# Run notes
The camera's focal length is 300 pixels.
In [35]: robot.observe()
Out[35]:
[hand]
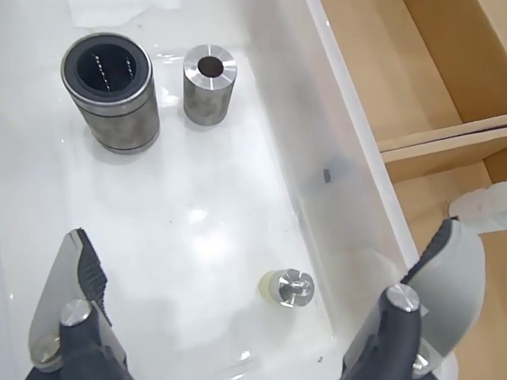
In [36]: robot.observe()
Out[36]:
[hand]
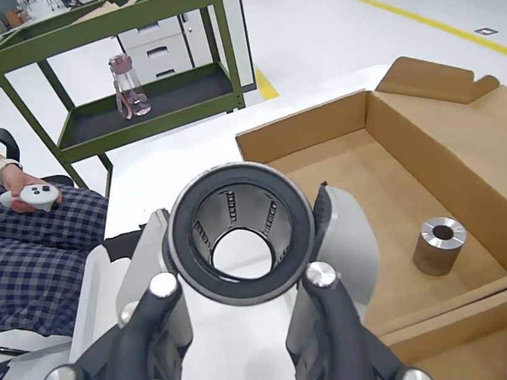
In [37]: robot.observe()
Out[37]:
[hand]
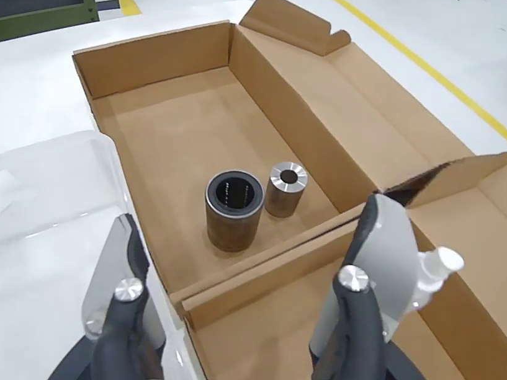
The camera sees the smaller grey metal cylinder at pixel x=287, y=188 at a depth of 11.5in.
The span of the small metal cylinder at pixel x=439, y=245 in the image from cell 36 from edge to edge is 1.5in.
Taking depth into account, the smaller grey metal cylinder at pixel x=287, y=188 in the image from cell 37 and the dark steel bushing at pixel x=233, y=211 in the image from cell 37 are 2.7in apart.
